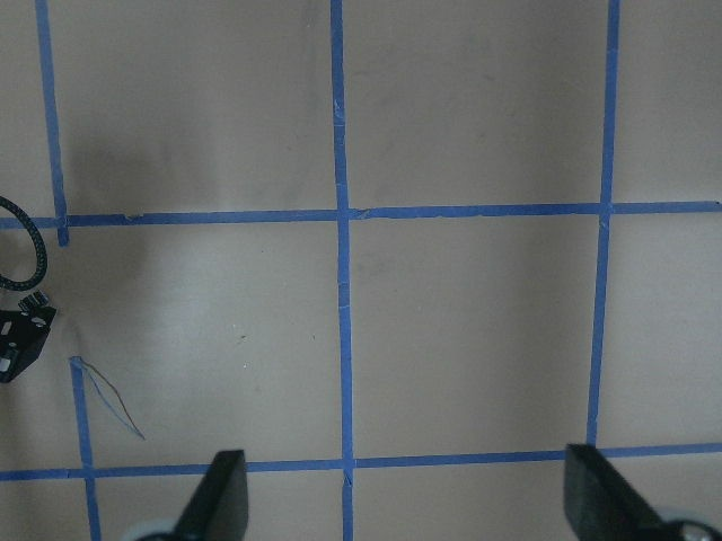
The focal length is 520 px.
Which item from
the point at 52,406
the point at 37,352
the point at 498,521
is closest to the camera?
the point at 37,352

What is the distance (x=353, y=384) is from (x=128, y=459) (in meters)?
0.227

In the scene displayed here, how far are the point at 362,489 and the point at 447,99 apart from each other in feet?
1.234

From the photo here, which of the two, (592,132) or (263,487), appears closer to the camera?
(592,132)

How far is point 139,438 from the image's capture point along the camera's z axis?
19.53 inches

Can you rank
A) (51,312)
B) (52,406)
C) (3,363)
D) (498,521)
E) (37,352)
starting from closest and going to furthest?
1. (3,363)
2. (37,352)
3. (51,312)
4. (52,406)
5. (498,521)

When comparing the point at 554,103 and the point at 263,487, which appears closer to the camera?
the point at 554,103

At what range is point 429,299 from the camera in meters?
0.486

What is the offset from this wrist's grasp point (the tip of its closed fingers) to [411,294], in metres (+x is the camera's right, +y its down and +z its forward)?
(0.032, -0.035, 0.324)

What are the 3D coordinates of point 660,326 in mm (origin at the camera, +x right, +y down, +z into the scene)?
(284, 53, 501)

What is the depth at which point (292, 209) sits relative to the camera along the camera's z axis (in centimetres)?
46.6

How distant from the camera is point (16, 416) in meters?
0.487

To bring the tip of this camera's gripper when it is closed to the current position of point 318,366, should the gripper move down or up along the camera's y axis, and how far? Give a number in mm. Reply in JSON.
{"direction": "down", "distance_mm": 33}

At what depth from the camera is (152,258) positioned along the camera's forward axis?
0.468 meters

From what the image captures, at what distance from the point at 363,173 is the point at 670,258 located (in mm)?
298

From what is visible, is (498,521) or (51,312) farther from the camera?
(498,521)

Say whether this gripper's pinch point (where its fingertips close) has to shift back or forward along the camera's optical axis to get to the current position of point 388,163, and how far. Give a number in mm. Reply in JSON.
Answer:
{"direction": "forward", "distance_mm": 304}

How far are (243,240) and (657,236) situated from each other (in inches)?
14.97

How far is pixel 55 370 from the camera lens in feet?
1.578

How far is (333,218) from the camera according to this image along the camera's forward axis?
1.540 feet

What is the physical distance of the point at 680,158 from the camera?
0.475 m

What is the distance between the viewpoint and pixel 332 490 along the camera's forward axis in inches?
20.22

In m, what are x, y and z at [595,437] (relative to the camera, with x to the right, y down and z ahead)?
(0.228, 0.165, 0.517)

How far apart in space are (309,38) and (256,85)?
5.9cm

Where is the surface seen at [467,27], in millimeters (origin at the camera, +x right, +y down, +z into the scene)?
(89, -208, 447)

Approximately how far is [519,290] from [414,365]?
0.396 ft

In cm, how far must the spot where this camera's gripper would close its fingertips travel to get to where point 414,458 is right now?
37.5
